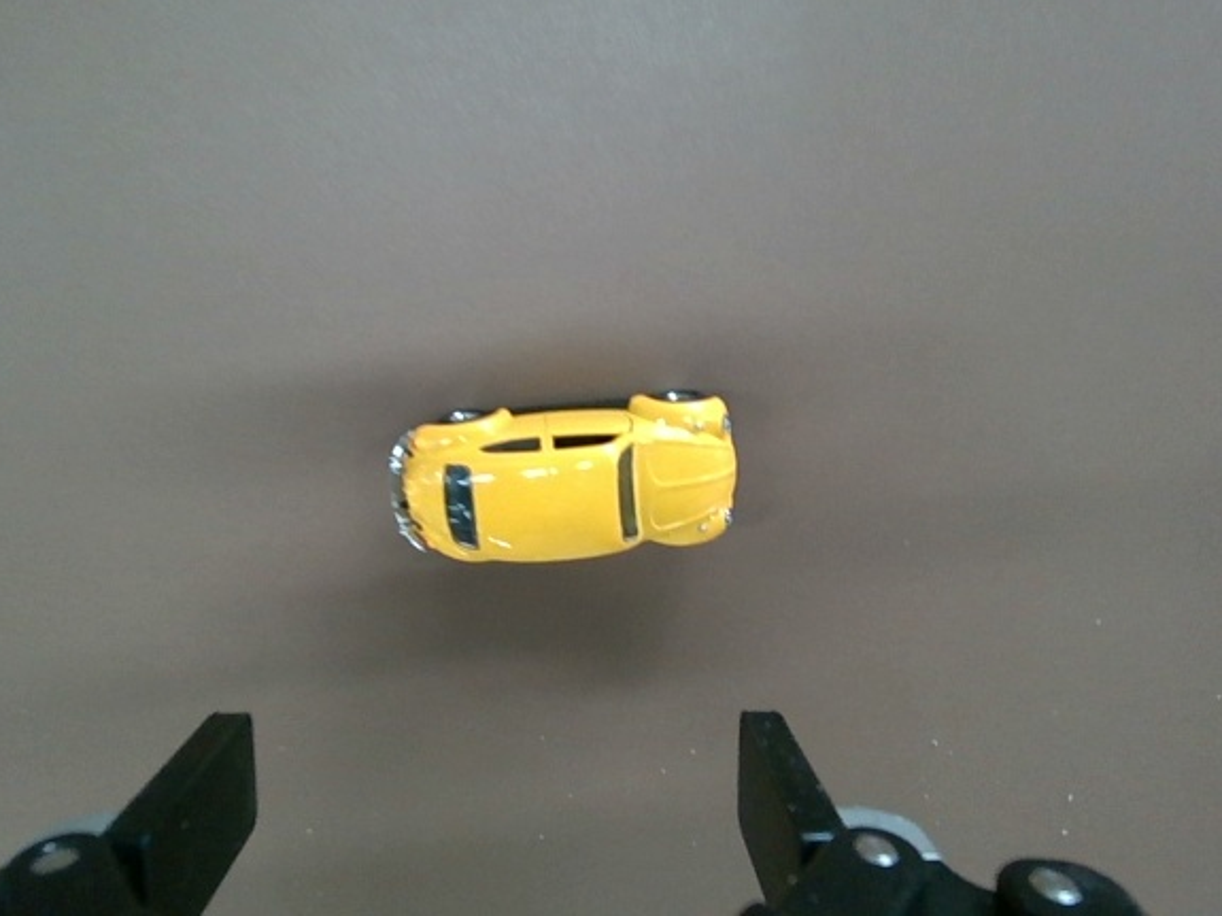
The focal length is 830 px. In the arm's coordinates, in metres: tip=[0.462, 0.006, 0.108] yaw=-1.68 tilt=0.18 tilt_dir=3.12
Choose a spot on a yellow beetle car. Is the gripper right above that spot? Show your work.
Yellow beetle car: at (559, 481)
Going straight down, the gripper lands at: (510, 551)
Error right in the image ≈ 0.015 m
Error up in the image ≈ 0.021 m
Image right, in the arm's axes = (cos(yaw), sin(yaw)) = (cos(-1.68), sin(-1.68)) = (-0.109, -0.994)
Image up, in the arm's axes = (-sin(yaw), cos(yaw)) = (0.994, -0.109)
Move = error right × image right + error up × image up = 0.015 × (-0.109, -0.994) + 0.021 × (0.994, -0.109) = (0.019, -0.017) m
New position = tip + move = (0.462, 0.006) + (0.019, -0.017) = (0.481, -0.011) m
Length of the move = √(0.019² + (-0.017)²) = 0.025 m
Lined up (within 0.02 m)? 0.025 ≥ 0.02, so no
